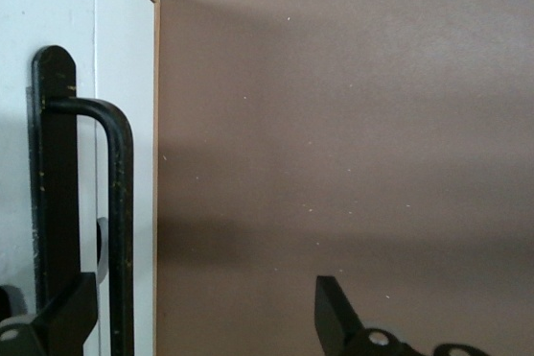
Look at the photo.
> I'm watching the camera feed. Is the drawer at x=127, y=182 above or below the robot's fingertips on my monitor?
above
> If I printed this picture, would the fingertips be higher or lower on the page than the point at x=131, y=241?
lower
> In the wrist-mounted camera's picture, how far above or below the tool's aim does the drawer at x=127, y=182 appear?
up 0.052 m
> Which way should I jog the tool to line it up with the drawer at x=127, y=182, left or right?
left
